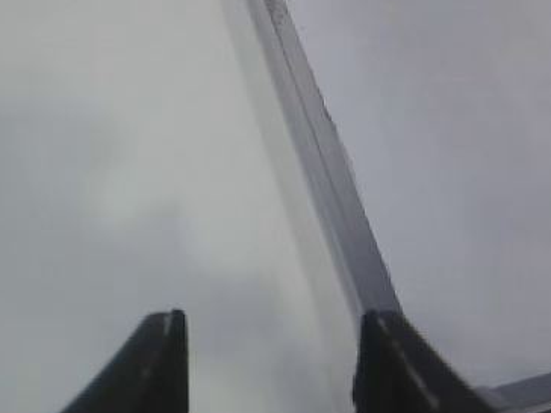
| the point at (147,377)/the point at (206,306) closer to camera | the point at (147,377) |
| the point at (435,9)/the point at (503,312) closer to camera | the point at (503,312) |
| the point at (547,220) depth from viewpoint | 37.3 centimetres |
| the point at (179,198) observed depth | 38.7 centimetres |
| camera-to-point at (379,230) distance | 37.1 centimetres |
